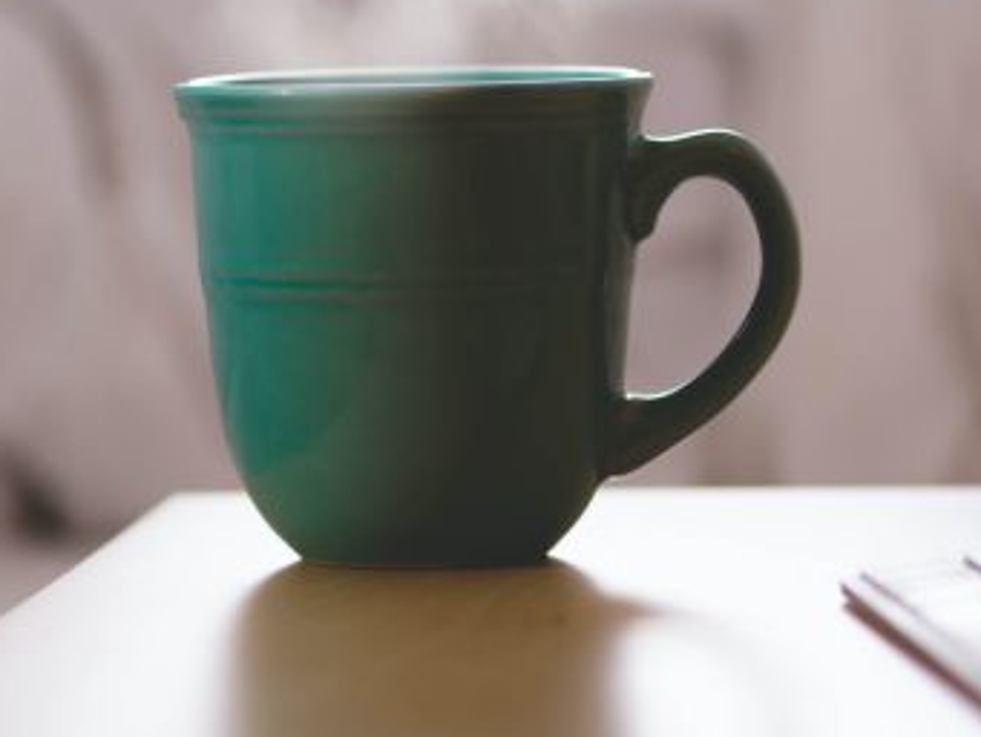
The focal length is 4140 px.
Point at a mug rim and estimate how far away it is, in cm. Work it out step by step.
Position in the image: (398, 90)
Endpoints: (174, 96), (651, 79)
Size in the image = √((651 - 174)² + (96 - 79)²) = 477 px
Real size ≈ 9.3 cm
Distance = focal length × real size / size in the image = 4140 × 9.3 / 477 = 80.7 cm
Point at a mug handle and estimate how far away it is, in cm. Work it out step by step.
Position in the image: (766, 309)
Endpoints: (674, 444), (735, 133)
Size in the image = √((735 - 674)² + (444 - 133)²) = 317 px
Real size ≈ 6.3 cm
Distance = focal length × real size / size in the image = 4140 × 6.3 / 317 = 82.3 cm
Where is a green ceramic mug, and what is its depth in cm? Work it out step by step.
Position in the image: (447, 297)
Endpoints: (217, 332), (798, 246)
Size in the image = √((798 - 217)² + (332 - 246)²) = 587 px
Real size ≈ 11.4 cm
Distance = focal length × real size / size in the image = 4140 × 11.4 / 587 = 80.4 cm
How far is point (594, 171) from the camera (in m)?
0.810
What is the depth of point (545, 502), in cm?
80.8
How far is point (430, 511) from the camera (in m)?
0.803
